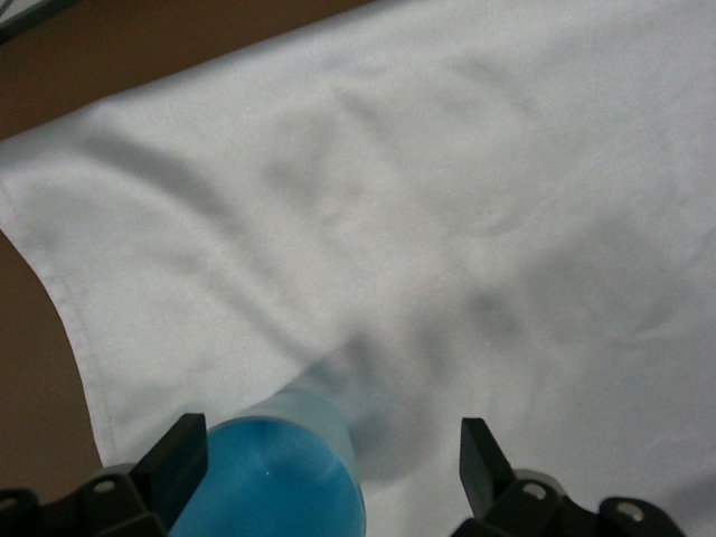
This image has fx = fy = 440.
<question>sideways + vertical offset from gripper axis to the blue cup
Give it in inches. Return JSON. Positive means left and up.</question>
<answer>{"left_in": 1.3, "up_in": -2.3}</answer>
<question>How far is the blue cup from me, looking through this camera in inches? Return JSON.</question>
<answer>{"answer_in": 9.3}</answer>
